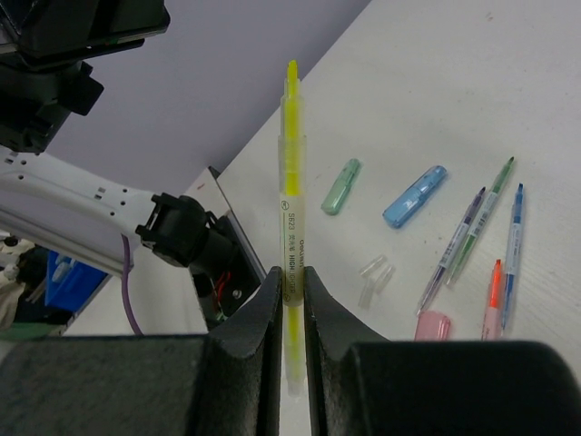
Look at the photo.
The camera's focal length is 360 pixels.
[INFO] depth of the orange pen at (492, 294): 11.9 inches
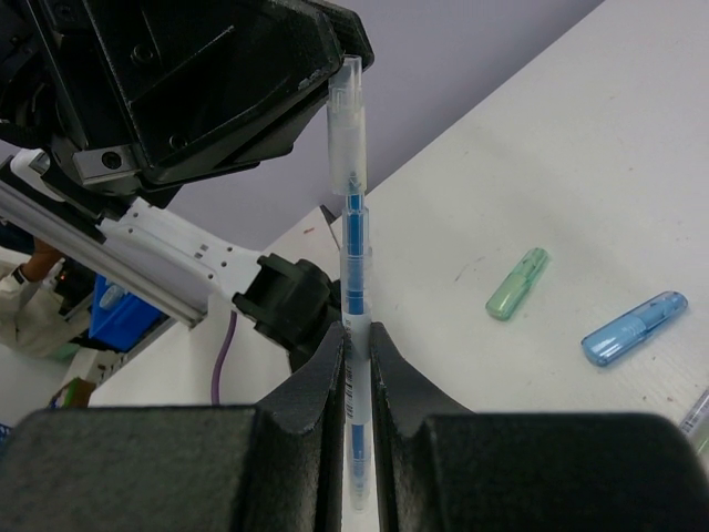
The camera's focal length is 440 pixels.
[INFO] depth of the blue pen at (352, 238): 5.1 inches
